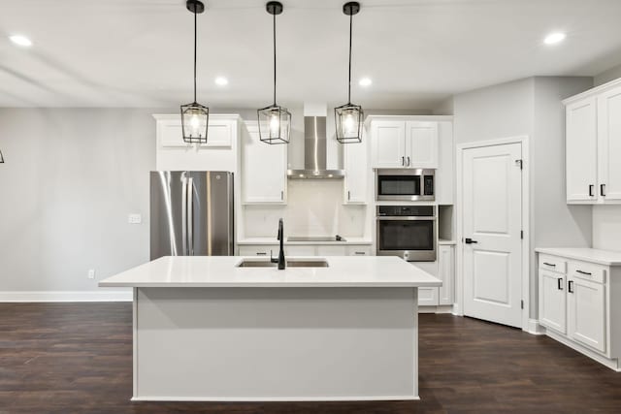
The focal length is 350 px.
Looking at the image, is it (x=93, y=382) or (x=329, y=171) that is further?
(x=329, y=171)

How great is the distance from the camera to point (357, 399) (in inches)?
91.7

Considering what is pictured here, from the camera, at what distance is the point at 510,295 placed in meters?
3.78

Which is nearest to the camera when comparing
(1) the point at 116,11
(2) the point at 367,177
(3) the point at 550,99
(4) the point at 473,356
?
(1) the point at 116,11

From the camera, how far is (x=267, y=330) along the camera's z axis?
233 centimetres

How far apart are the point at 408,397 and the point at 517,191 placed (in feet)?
8.40

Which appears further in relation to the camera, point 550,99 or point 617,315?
point 550,99

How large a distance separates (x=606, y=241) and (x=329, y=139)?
329 cm

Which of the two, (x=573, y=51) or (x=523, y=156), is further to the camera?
(x=523, y=156)

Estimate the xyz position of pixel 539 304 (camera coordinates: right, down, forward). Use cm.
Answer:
(237, 101, 359)

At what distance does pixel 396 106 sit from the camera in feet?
15.9

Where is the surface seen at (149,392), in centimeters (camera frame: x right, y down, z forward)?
(-107, 123, 231)

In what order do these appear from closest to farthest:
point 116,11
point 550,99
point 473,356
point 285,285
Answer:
point 285,285
point 116,11
point 473,356
point 550,99

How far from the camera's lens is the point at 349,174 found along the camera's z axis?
15.0 feet

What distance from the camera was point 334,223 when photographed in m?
4.93

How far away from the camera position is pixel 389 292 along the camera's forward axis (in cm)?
232

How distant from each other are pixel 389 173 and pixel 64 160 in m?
4.44

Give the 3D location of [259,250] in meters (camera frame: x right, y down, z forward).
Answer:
(-0.63, 0.54, 4.30)

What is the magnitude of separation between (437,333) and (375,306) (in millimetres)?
1696

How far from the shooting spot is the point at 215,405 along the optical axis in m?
2.30

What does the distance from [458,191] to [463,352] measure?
1.91 m

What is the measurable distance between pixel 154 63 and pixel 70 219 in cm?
282

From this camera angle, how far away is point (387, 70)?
3.56 metres
